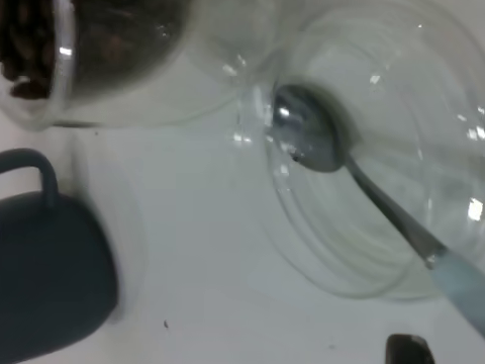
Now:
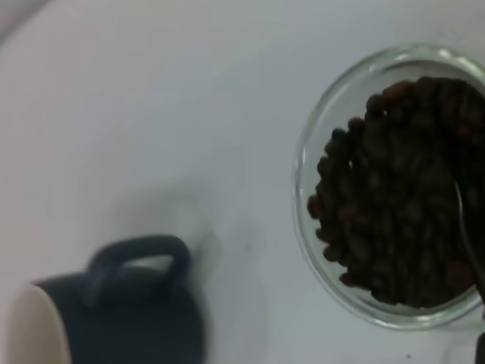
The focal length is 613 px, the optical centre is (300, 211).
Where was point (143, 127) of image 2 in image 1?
hidden
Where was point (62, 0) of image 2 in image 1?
out of view
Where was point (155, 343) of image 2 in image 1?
[46, 260]
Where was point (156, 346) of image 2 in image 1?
[48, 263]
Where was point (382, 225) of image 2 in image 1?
[29, 21]
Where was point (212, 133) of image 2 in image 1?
hidden
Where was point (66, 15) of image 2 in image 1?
out of view
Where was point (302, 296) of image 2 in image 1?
[151, 164]
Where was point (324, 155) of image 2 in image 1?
out of view
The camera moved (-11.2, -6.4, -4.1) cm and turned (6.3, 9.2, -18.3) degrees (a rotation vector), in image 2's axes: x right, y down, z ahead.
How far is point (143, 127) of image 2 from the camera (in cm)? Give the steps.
In image 1: hidden, so can't triangulate
Depth ~ 41.4 cm
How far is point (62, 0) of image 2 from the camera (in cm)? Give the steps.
In image 1: out of view, so can't triangulate
Depth ~ 48.8 cm
